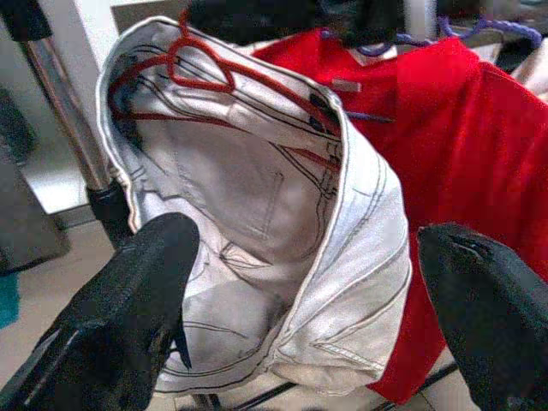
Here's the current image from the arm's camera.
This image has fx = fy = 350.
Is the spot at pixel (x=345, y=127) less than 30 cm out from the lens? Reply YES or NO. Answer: YES
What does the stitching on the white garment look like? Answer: It's dark thread that stands out as lines along the seams of the pale fabric.
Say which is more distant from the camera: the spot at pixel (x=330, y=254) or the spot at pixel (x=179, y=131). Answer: the spot at pixel (x=179, y=131)
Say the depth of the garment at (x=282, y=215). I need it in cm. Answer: 36.5 cm
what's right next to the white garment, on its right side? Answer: a bright red garment
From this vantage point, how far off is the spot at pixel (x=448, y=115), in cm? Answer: 33.5 cm
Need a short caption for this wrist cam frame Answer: Gripper reaching toward hanging clothes
